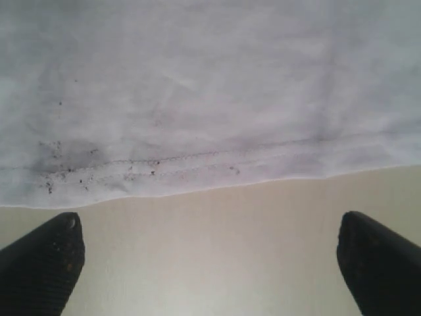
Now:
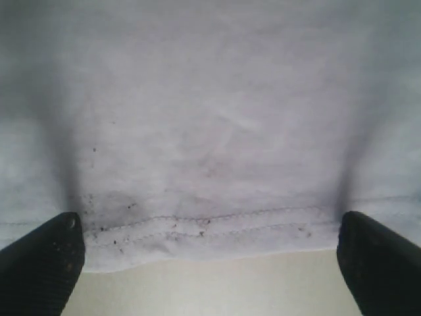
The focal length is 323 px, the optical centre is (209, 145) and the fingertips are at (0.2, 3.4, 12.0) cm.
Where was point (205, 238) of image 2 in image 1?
[156, 176]
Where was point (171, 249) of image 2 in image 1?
[128, 188]
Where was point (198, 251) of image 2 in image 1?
[151, 188]
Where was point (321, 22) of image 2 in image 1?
out of view
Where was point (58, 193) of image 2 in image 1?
[31, 140]
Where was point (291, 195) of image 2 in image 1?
[223, 141]
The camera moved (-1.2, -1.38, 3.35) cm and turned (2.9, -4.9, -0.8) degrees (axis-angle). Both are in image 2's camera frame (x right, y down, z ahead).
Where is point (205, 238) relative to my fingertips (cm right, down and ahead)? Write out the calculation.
Match in image 1: (156, 176)
Lens distortion: small
With the camera's turn undone = (156, 176) rotated by (-2.9, 4.9, 0.8) degrees = (183, 192)
Parallax in y = 192 − 238 = -46 px
Pixels from centre = 192 − 145 = 47 px
Depth = (focal length × move down − pixels from centre × move ahead) ÷ parallax = (323 × (-1.38) − 47 × 3.35) ÷ (-46) = (-445.74 − 157.45) ÷ (-46) = -603.19 ÷ (-46) = 13.1 cm
Right of the camera = (x − centre x) × depth ÷ focal length = (205 − 209) × 13.1 ÷ 323 = -0.2 cm
Down from the camera = (y − centre y) × depth ÷ focal length = (238 − 145) × 13.1 ÷ 323 = 3.8 cm
Offset = (right, down, depth) − fingertips = (-0.2, 3.8, 13.1) − (0.2, 3.4, 12.0) = (-0.4, 0.4, 1.1) cm
Would the fingertips close on that exact spot? maybe
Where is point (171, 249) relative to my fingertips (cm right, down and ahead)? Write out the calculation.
Match in image 1: (128, 188)
Lens distortion: small
With the camera's turn undone = (128, 188) rotated by (-2.9, 4.9, 0.8) degrees = (156, 203)
Parallax in y = 203 − 249 = -46 px
Pixels from centre = 203 − 145 = 58 px
Depth = (focal length × move down − pixels from centre × move ahead) ÷ parallax = (323 × (-1.38) − 58 × 3.35) ÷ (-46) = (-445.74 − 194.3) ÷ (-46) = -640.04 ÷ (-46) = 13.9 cm
Right of the camera = (x − centre x) × depth ÷ focal length = (171 − 209) × 13.9 ÷ 323 = -1.6 cm
Down from the camera = (y − centre y) × depth ÷ focal length = (249 − 145) × 13.9 ÷ 323 = 4.5 cm
Offset = (right, down, depth) − fingertips = (-1.6, 4.5, 13.9) − (0.2, 3.4, 12.0) = (-1.8, 1.1, 1.9) cm
Would the fingertips close on that exact spot? maybe
